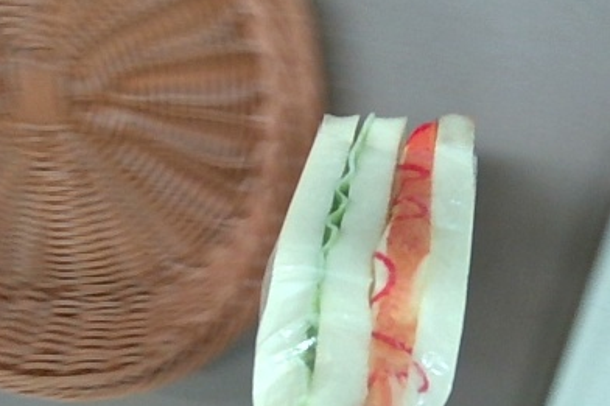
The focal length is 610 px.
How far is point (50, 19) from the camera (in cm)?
27.9
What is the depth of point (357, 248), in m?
0.15
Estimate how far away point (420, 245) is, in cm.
14.9
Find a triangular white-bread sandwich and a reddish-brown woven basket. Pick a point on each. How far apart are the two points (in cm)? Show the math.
Triangular white-bread sandwich: pixel (360, 330), depth ≈ 13.6 cm
Reddish-brown woven basket: pixel (108, 89), depth ≈ 28.6 cm
Gap across the image ≈ 16.2 cm
Depth gap = 28.6 - 13.6 = 15.0 cm
Distance = √(gap across the image² + depth gap²) = √(16.2² + 15.0²) = 22.1 cm
